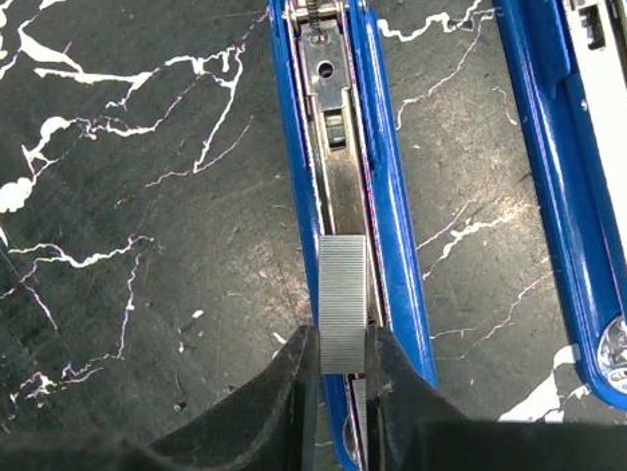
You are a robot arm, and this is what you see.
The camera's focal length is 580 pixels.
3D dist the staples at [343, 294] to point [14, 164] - 12.3 centimetres.
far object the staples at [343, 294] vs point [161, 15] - Point [161, 15].
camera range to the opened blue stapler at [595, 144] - 14.6 centimetres.
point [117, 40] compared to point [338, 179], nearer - Point [338, 179].
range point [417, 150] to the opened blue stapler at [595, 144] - 5.4 centimetres.
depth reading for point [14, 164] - 19.9 centimetres.
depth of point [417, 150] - 18.1 centimetres.
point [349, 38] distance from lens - 15.8 centimetres.
